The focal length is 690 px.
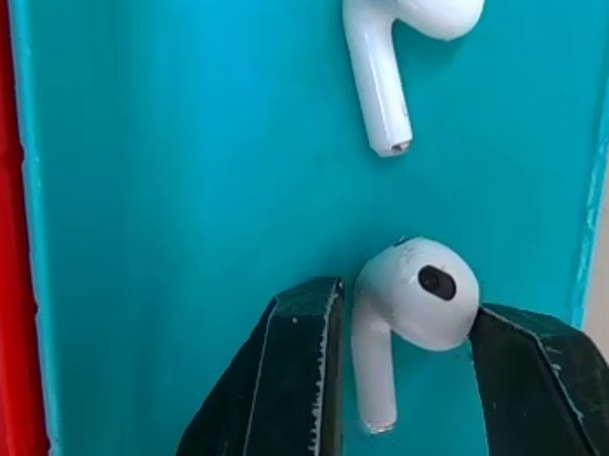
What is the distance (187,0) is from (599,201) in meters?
0.071

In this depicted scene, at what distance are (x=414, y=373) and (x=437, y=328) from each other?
0.051ft

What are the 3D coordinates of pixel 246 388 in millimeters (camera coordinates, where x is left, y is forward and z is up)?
(6, 69, -16)

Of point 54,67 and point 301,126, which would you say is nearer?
point 54,67

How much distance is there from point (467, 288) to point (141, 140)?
0.048 m

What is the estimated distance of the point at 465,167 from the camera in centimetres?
10.6

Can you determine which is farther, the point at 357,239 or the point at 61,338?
the point at 357,239

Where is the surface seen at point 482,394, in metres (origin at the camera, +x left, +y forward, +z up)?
(-0.024, 0.091, -0.023)

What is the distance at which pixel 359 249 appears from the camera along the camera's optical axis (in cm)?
10.3

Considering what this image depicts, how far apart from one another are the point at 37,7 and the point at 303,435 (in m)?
0.048

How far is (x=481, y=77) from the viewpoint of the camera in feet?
0.340

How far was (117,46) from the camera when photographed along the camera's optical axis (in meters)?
0.089

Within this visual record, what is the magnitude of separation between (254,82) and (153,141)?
16 mm

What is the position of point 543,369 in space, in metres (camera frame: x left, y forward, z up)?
(-0.026, 0.071, -0.015)

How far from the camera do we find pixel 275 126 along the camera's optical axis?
9.7 centimetres

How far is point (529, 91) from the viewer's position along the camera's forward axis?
0.105m

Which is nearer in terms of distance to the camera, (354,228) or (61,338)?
(61,338)

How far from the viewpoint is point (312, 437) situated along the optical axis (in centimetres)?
6.1

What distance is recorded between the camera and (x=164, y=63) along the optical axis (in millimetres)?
92

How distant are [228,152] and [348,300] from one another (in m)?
0.028

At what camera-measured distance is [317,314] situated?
8.0 cm
